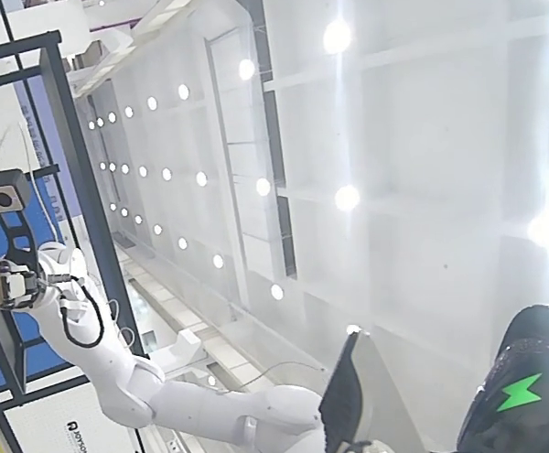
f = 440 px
Of the surface at <175, 150> and the surface at <502, 116>, the one farther from the camera is the surface at <175, 150>.
The distance between the camera and the surface at <423, 135> comes out to 15.9 ft.
As far as I can tell, the surface at <102, 433> is 10.7 ft from the camera.
The segment joining the surface at <102, 433> and the surface at <391, 199> has a length of 12.2 ft.
The surface at <9, 431> appears at a camera distance of 9.7 ft.
